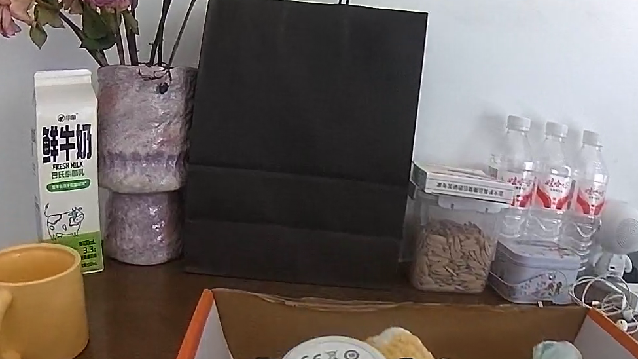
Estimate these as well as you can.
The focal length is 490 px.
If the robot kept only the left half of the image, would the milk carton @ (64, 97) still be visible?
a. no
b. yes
b

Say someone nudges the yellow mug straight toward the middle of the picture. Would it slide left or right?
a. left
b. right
b

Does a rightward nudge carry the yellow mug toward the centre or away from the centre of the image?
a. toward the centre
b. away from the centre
a

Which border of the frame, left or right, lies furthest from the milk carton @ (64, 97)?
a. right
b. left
a

